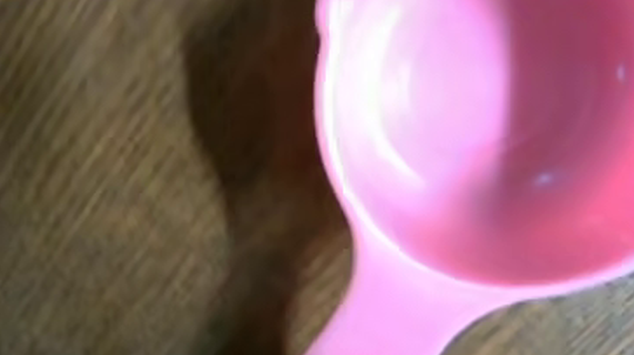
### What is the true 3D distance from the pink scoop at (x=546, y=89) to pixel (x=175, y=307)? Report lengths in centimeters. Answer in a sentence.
Going straight from the pink scoop at (x=546, y=89) to pixel (x=175, y=307) covers 6.3 centimeters.

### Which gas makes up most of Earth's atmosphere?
Nitrogen

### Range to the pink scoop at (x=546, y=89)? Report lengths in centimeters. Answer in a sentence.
The distance from the camera to the pink scoop at (x=546, y=89) is 8.3 centimeters.

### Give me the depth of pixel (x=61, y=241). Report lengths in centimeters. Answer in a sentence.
Pixel (x=61, y=241) appears at a camera distance of 8.8 centimeters.

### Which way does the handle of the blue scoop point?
The scoop is pink; its handle points down and left

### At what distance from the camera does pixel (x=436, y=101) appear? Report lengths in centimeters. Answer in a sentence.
Judging by eye, pixel (x=436, y=101) is 8.2 centimeters from the camera.

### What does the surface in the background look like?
Brown wood grain

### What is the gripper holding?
No gripper is visible, so I can't tell

